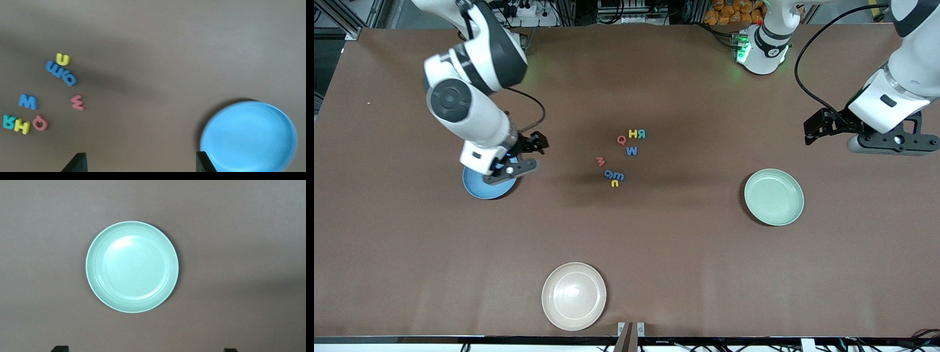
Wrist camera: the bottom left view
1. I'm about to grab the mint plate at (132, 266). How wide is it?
The mint plate at (132, 266): about 7.9 inches.
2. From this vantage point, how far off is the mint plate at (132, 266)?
Looks like 22.8 inches.
